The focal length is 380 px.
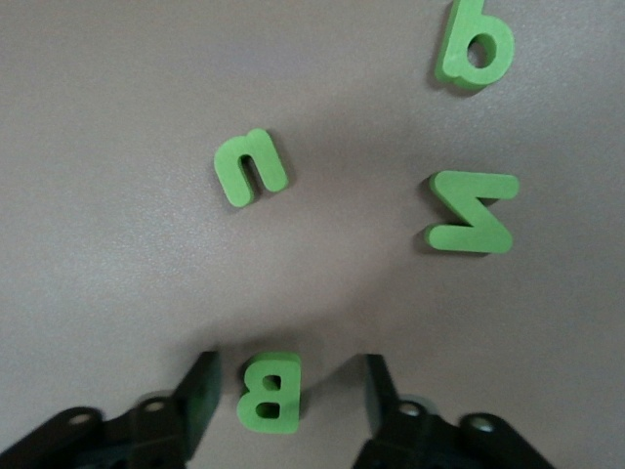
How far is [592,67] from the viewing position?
0.143 metres

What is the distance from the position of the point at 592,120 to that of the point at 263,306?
14.8 cm

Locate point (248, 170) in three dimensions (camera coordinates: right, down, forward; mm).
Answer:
(-26, -26, 146)

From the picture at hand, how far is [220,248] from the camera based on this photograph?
149mm

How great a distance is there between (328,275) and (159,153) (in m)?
0.081

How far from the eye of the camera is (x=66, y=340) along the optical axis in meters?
0.153

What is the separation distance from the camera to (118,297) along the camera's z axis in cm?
15.1

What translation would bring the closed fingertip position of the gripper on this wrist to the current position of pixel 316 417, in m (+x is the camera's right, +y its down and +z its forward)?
(0.011, 0.013, -0.006)

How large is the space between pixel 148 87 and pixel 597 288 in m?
0.194

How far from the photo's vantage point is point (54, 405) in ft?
0.512

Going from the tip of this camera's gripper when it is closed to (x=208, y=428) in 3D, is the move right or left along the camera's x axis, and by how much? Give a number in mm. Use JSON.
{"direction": "left", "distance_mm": 35}

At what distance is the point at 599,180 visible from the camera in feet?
0.485

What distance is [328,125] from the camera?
145mm

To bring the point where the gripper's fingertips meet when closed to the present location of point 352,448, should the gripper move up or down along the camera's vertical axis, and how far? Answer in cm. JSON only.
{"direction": "down", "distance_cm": 2.7}

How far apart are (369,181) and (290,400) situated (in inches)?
3.63

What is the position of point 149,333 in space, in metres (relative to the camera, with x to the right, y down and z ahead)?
(-0.067, 0.039, 0.153)

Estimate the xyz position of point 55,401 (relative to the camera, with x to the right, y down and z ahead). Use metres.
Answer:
(-0.108, 0.067, 0.156)

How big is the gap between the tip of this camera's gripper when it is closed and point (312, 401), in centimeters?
1.3

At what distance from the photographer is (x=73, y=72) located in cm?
14.1

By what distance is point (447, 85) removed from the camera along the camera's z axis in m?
0.143

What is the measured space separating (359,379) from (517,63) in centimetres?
13.9

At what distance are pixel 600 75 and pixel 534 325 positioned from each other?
0.100m
